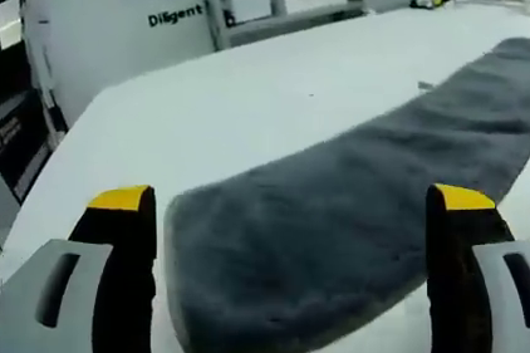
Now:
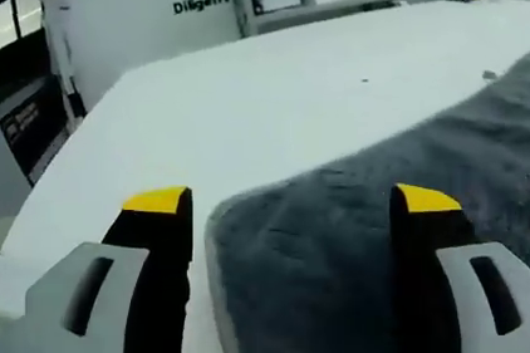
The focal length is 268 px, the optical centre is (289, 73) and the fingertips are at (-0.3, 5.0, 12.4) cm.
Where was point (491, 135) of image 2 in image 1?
[405, 143]
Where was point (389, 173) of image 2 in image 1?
[305, 175]
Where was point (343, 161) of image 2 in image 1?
[270, 165]
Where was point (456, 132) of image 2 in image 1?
[371, 141]
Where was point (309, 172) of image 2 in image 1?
[243, 174]
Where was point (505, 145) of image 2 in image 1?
[415, 152]
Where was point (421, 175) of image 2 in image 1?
[330, 177]
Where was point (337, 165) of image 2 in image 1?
[265, 168]
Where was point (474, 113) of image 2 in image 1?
[394, 123]
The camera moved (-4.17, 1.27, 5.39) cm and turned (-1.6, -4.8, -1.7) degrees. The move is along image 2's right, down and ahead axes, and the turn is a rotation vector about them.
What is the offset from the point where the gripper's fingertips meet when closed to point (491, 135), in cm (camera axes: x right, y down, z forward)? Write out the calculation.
In image 1: (405, 143)
Lens distortion: too large to triangulate
Depth ~ 17.4 cm
Right of the camera ~ 17.1 cm
Down from the camera ~ 5.3 cm
From the fingertips = (right, down, depth) - fingertips = (17.1, 5.3, 17.4) - (-0.3, 5.0, 12.4) = (17.4, 0.3, 5.0) cm
Between the fingers? no
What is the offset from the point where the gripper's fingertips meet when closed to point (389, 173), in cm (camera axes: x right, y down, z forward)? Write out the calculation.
In image 1: (305, 175)
Lens distortion: too large to triangulate
Depth ~ 17.1 cm
Right of the camera ~ 7.1 cm
Down from the camera ~ 7.2 cm
From the fingertips = (right, down, depth) - fingertips = (7.1, 7.2, 17.1) - (-0.3, 5.0, 12.4) = (7.4, 2.2, 4.7) cm
Between the fingers? no
